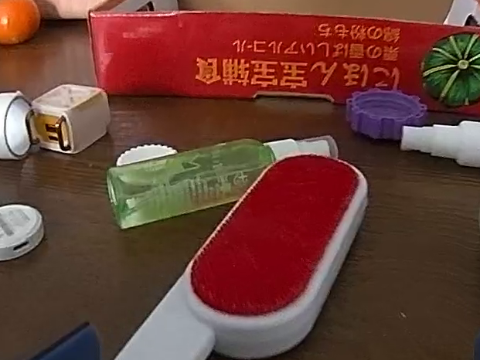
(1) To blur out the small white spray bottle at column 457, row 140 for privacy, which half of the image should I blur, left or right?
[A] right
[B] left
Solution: A
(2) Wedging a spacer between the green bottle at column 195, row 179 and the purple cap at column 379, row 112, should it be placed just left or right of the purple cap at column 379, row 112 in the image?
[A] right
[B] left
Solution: B
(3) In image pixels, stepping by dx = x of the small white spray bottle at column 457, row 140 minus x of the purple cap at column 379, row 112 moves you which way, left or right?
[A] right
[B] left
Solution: A
